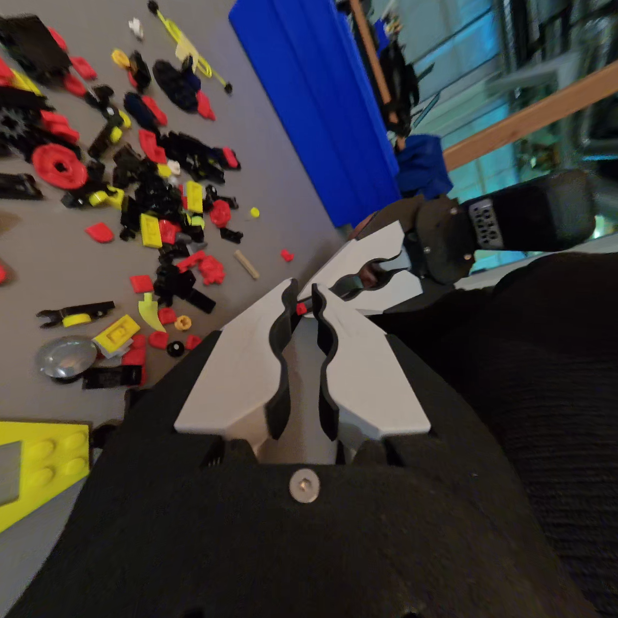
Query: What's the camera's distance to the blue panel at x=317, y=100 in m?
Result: Close to 0.302 metres.
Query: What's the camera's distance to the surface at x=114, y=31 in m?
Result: Close to 0.153 metres.
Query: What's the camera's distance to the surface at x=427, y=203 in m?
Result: Close to 0.208 metres.
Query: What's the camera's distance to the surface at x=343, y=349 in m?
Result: Close to 0.089 metres.
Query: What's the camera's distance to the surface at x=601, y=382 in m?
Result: Close to 0.184 metres.
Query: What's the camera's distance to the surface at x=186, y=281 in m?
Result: Close to 0.143 metres.
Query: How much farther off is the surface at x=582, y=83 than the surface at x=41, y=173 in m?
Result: By about 1.774 metres.
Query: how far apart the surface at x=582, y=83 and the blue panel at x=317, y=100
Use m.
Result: Estimated: 2.876 metres.
